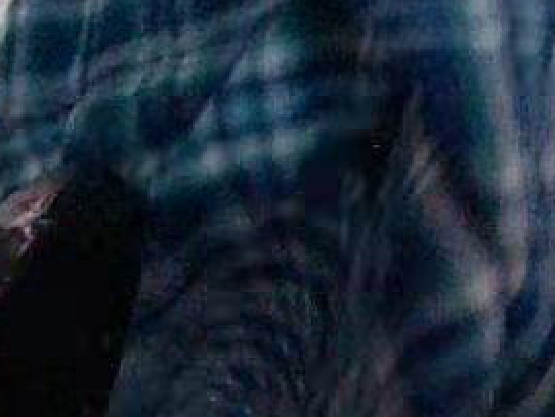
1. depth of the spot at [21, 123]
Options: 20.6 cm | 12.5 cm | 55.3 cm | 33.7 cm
12.5 cm
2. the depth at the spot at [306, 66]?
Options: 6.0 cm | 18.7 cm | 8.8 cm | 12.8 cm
8.8 cm
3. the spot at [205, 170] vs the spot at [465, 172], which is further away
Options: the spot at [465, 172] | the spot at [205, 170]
the spot at [205, 170]
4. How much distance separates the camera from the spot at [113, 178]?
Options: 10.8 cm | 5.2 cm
10.8 cm
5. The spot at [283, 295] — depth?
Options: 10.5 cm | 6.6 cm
10.5 cm
